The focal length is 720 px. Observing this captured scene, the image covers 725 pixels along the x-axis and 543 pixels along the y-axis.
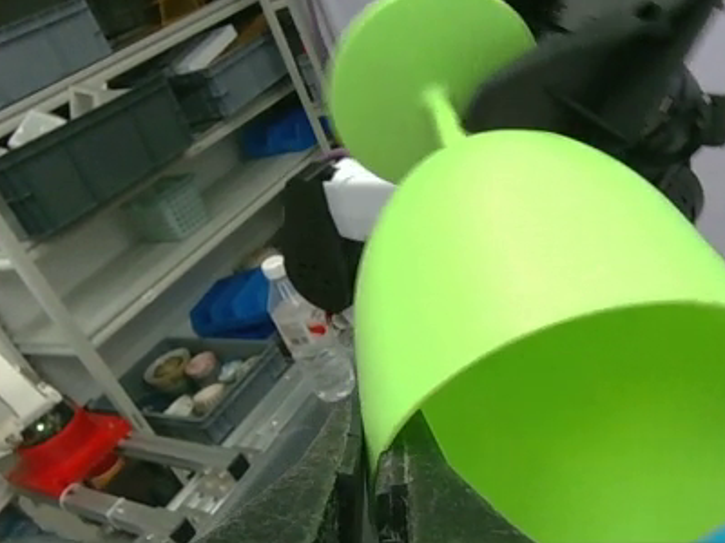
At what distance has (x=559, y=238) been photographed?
0.125 metres

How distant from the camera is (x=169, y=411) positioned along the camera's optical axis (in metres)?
2.416

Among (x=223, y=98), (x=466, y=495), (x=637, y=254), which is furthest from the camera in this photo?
(x=223, y=98)

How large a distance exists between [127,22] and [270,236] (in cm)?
101.4

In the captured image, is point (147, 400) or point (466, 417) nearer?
point (466, 417)

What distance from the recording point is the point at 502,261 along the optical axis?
0.407 ft

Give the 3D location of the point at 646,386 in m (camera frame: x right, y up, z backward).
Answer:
(0.066, -0.027, -0.161)

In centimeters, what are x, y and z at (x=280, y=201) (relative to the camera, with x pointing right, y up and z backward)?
(-34.9, 29.4, -313.0)

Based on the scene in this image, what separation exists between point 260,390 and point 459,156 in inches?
88.44

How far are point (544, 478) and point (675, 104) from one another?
0.221 metres

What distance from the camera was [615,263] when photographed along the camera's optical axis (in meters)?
0.116

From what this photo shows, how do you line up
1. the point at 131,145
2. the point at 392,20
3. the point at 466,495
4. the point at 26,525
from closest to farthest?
the point at 466,495, the point at 392,20, the point at 26,525, the point at 131,145

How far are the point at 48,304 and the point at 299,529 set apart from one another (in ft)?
6.916

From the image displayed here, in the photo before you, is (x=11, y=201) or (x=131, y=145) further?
(x=131, y=145)

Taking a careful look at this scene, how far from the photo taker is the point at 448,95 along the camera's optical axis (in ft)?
0.810

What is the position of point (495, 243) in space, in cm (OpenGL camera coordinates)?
(2.4, 0.5, -12.9)

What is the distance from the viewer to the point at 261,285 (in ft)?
8.693

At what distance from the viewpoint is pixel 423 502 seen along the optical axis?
0.089 metres

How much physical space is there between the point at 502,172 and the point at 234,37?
253.5cm

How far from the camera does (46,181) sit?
1.906m

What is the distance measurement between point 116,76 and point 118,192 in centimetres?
41.6

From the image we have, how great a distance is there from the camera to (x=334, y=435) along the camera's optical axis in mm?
119
